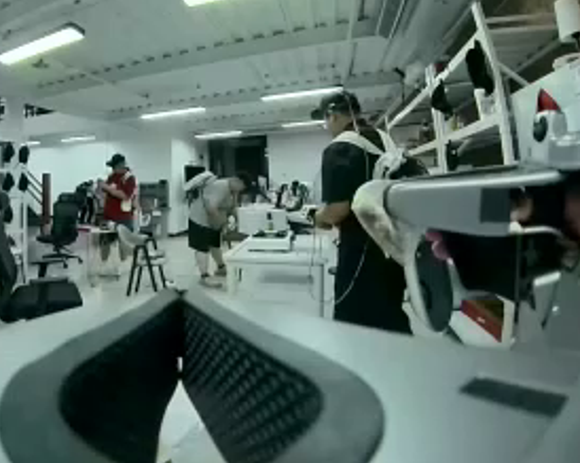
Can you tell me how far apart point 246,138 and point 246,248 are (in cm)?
303.4

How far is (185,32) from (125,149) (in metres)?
2.390

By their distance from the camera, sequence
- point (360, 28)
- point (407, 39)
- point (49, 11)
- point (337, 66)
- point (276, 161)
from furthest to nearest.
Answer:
point (276, 161), point (337, 66), point (407, 39), point (360, 28), point (49, 11)

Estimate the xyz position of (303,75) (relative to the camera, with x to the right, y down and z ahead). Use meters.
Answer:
(0.314, -2.266, 4.492)

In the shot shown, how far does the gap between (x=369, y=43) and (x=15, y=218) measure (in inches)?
204.35

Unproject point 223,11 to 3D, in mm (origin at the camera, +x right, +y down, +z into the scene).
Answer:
(-501, -2026, 2476)

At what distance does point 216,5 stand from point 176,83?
1.898 metres

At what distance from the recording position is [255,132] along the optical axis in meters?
4.608

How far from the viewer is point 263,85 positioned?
444.4 cm

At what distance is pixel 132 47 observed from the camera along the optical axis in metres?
2.852

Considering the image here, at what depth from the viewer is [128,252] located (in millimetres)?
2951

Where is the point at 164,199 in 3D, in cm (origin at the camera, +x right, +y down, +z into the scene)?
(-183.4, -41.6, 452.2)

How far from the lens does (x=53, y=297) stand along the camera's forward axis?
5.578ft

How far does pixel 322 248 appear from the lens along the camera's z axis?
2094 mm

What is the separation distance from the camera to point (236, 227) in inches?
146.46

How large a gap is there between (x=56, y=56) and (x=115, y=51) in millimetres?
781

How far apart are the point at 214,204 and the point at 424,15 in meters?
2.814

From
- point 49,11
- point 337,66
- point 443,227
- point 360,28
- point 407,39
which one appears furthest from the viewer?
point 337,66

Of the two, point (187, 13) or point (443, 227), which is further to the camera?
point (187, 13)

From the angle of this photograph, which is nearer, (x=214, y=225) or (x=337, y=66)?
(x=214, y=225)

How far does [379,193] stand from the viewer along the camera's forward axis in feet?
0.789

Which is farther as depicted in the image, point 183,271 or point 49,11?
point 183,271

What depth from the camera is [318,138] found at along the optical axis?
15.981ft
